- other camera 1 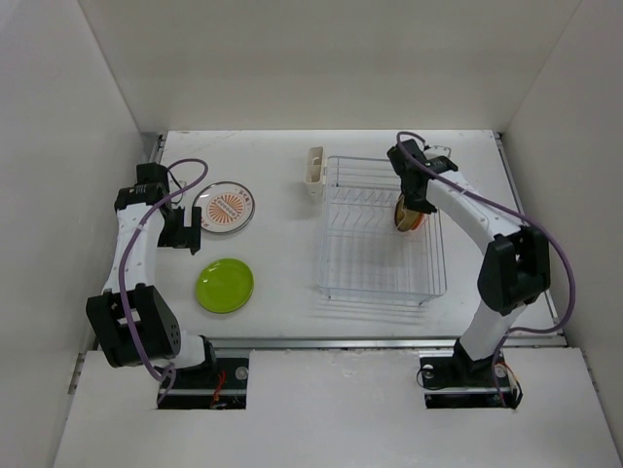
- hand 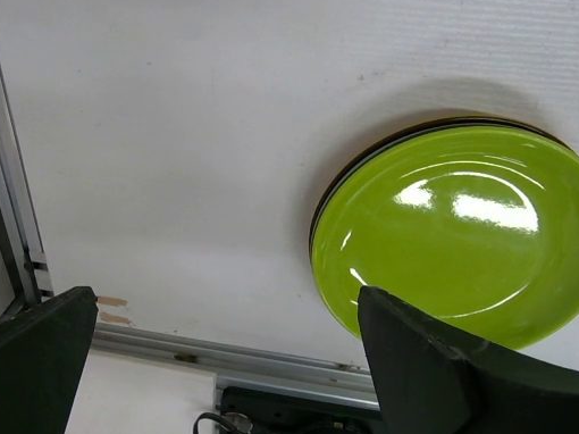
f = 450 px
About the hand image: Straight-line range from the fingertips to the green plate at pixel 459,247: 17.0 centimetres.
